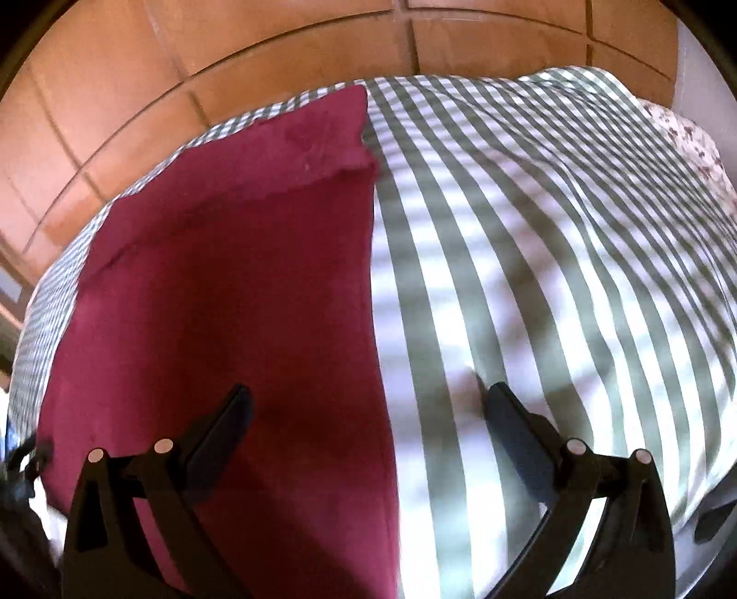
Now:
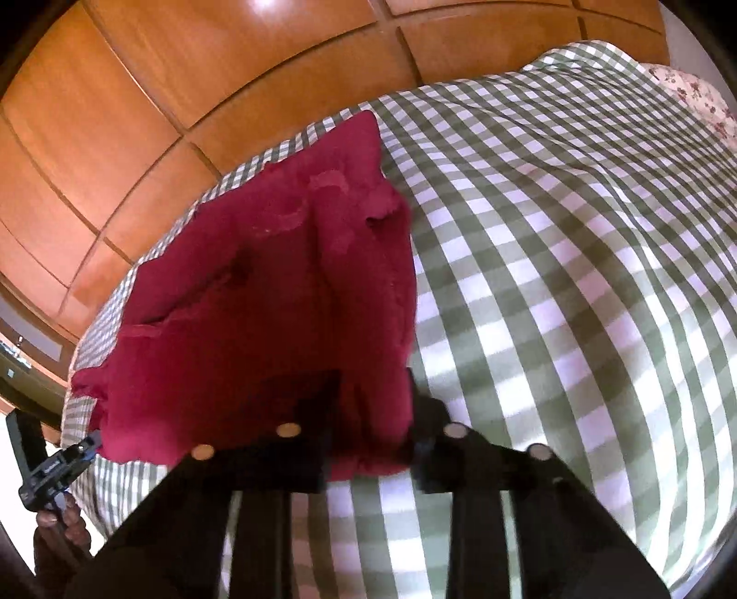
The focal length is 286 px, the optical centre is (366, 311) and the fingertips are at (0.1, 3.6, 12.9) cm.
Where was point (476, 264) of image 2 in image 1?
[429, 216]
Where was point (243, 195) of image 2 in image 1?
[231, 144]
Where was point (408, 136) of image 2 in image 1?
[393, 114]
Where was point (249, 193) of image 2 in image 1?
[237, 143]
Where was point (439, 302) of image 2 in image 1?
[390, 240]
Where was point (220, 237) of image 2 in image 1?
[202, 179]
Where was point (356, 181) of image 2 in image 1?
[337, 141]
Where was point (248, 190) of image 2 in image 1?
[236, 140]
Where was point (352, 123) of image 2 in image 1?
[344, 94]
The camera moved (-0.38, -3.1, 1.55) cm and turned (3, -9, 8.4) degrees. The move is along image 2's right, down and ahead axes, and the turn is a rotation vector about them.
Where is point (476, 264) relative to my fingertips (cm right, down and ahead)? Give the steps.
Same point in image 1: (429, 216)
Lens distortion: too large to triangulate
Depth by eye ≈ 14.6 cm
Right of the camera ≈ 6.0 cm
Down from the camera ≈ -2.6 cm
Offset = (right, down, depth) − fingertips = (6.0, -2.6, 14.6) − (0.1, 3.6, 12.9) = (5.9, -6.2, 1.7) cm
Would the fingertips close on that exact spot? no
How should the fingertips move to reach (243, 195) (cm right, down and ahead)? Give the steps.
Same point in image 1: (231, 144)
Lens distortion: too large to triangulate
Depth by eye ≈ 25.0 cm
Right of the camera ≈ -12.3 cm
Down from the camera ≈ -11.6 cm
Offset = (right, down, depth) − fingertips = (-12.3, -11.6, 25.0) − (0.1, 3.6, 12.9) = (-12.4, -15.2, 12.1) cm
Would the fingertips close on that exact spot? no
